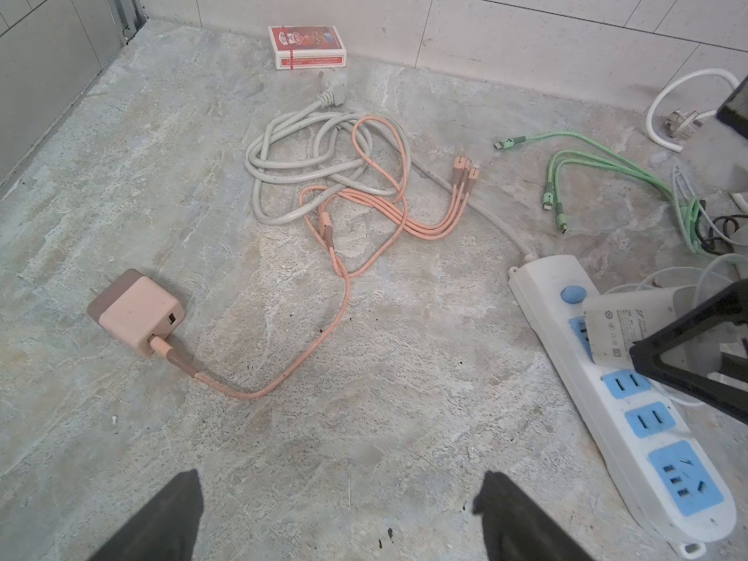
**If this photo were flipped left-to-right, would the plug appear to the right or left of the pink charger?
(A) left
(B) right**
A

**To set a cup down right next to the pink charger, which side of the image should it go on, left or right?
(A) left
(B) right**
A

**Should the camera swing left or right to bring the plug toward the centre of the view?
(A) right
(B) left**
A

